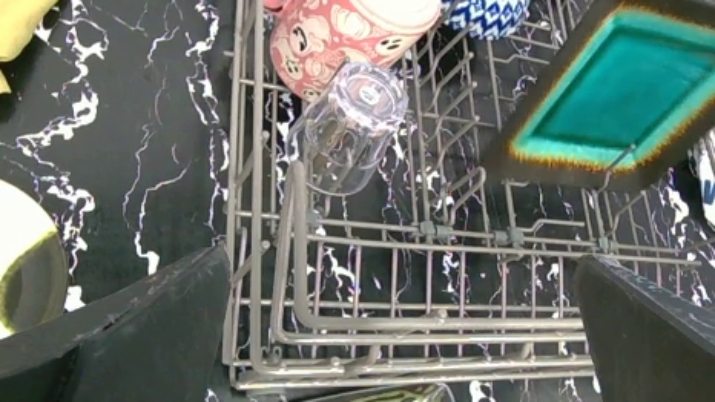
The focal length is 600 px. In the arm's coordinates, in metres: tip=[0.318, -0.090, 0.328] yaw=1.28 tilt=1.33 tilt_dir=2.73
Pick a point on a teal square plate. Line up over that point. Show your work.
Teal square plate: pixel (658, 60)
Spot straight below the gripper: (232, 383)
Offset right in the picture ≈ 0.231 m
Offset up in the picture ≈ 0.206 m
Picture right, in the arm's axes = (cos(yaw), sin(yaw)) = (cos(1.28), sin(1.28)) = (0.287, 0.958)
Picture up, in the arm's axes = (-sin(yaw), cos(yaw)) = (-0.958, 0.287)
Move = offset right × picture right + offset up × picture up = 0.231 × (0.287, 0.958) + 0.206 × (-0.958, 0.287) = (-0.131, 0.280) m
New position = tip + move = (0.318, -0.090) + (-0.131, 0.280) = (0.187, 0.190) m
Length of the move = √((-0.131)² + 0.280²) = 0.309 m
Lined up to begin with (within 0.02 m)? 0.309 ≥ 0.02, so no
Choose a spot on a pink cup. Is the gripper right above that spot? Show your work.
Pink cup: pixel (369, 0)
Spot straight below the gripper: (232, 383)
Offset right in the picture ≈ 0.038 m
Offset up in the picture ≈ 0.225 m
Picture right, in the arm's axes = (cos(yaw), sin(yaw)) = (cos(1.28), sin(1.28)) = (0.287, 0.958)
Picture up, in the arm's axes = (-sin(yaw), cos(yaw)) = (-0.958, 0.287)
Move = offset right × picture right + offset up × picture up = 0.038 × (0.287, 0.958) + 0.225 × (-0.958, 0.287) = (-0.205, 0.101) m
New position = tip + move = (0.318, -0.090) + (-0.205, 0.101) = (0.113, 0.011) m
Length of the move = √((-0.205)² + 0.101²) = 0.229 m
Lined up (within 0.02 m)? 0.229 ≥ 0.02, so no
